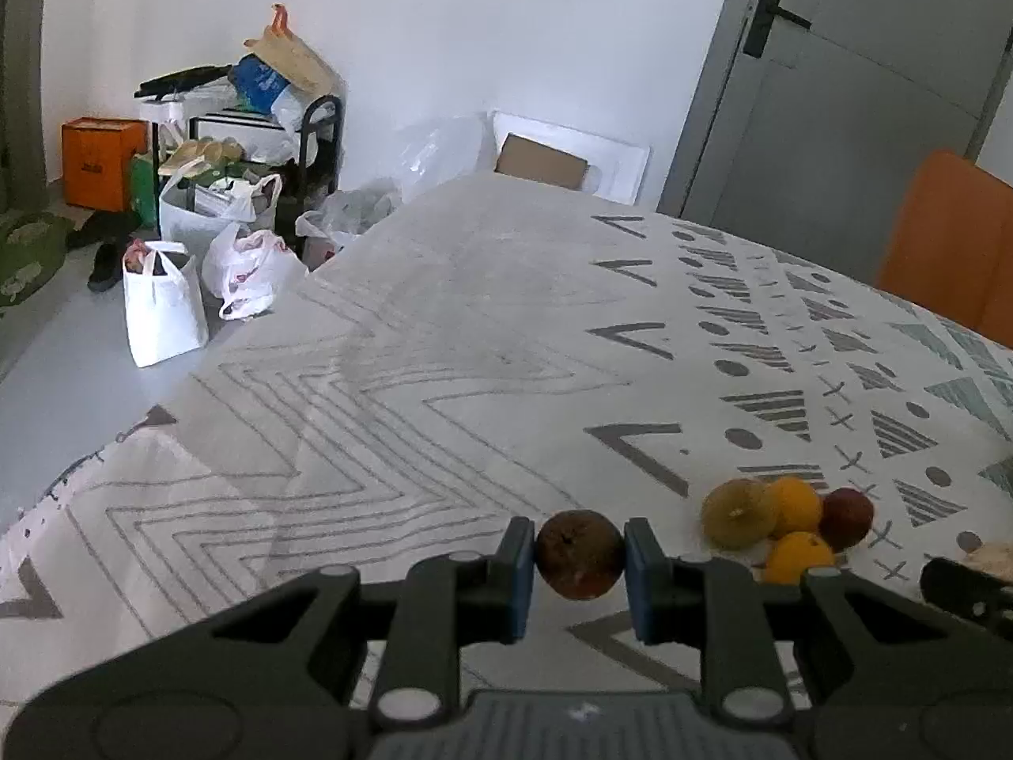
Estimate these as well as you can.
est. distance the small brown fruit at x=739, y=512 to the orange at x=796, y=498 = 0.031 m
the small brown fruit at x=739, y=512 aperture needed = 0.029 m
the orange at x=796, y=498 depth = 0.212 m
